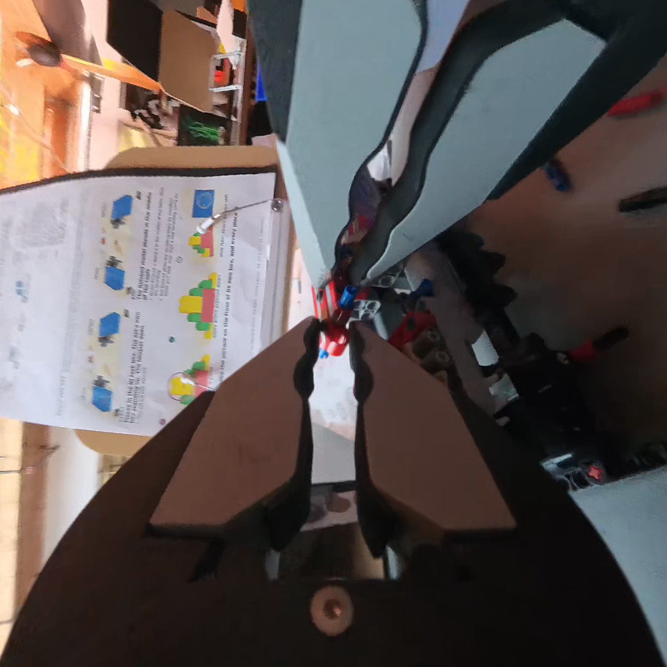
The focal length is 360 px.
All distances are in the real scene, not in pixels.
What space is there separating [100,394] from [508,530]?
436mm

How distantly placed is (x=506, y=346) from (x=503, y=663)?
11.6 cm

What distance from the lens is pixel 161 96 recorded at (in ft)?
7.537

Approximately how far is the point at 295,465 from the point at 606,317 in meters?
0.129

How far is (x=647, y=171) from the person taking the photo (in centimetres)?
12.9

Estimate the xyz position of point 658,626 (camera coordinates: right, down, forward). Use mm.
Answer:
(101, 91, 106)

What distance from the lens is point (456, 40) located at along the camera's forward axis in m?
0.089

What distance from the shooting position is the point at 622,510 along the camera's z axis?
120mm

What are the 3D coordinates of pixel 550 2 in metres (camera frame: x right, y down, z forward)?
(0.044, -0.067, 0.079)

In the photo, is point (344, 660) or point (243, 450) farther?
point (243, 450)

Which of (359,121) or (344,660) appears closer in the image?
(344,660)

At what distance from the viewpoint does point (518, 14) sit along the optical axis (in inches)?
3.19

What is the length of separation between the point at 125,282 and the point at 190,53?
5.850 ft

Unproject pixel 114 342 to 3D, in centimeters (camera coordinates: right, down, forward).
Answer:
(-23.9, 1.1, 39.8)

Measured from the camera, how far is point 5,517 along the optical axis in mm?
4636

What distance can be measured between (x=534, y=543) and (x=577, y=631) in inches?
0.50

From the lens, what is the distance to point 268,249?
1.200ft

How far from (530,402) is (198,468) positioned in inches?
4.41

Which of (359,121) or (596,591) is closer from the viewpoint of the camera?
(596,591)

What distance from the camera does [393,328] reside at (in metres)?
0.148

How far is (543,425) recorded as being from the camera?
124 millimetres
